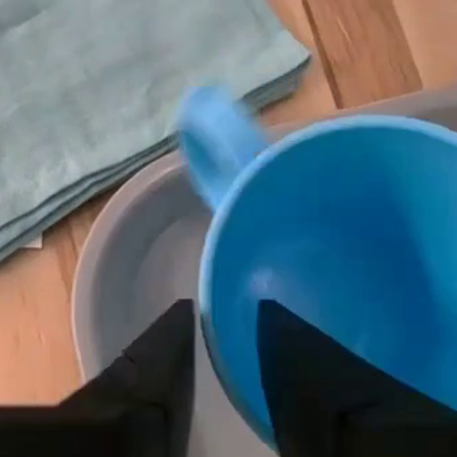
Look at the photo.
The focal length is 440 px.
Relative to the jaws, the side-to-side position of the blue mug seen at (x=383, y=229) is 4.8 cm right.
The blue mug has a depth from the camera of 13.4 cm.
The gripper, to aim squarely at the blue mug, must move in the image up.
